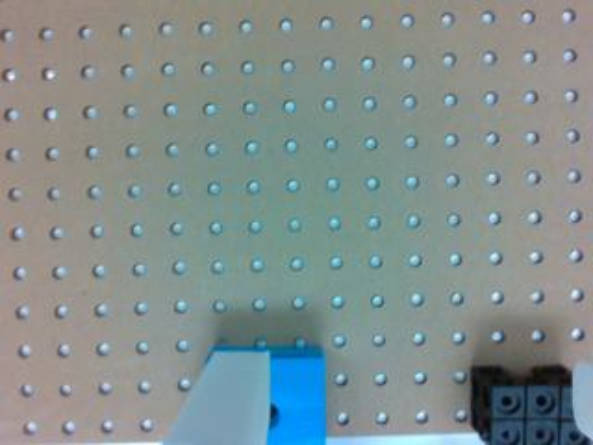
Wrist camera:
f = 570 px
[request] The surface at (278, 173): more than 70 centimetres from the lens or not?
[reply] no
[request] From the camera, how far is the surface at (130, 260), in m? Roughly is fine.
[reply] It's roughly 0.36 metres from the lens.
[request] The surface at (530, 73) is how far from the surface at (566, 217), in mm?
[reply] Straight line: 92 millimetres.
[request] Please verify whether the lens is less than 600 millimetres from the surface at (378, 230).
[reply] yes
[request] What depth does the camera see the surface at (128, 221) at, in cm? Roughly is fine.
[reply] Somewhere near 36 centimetres.
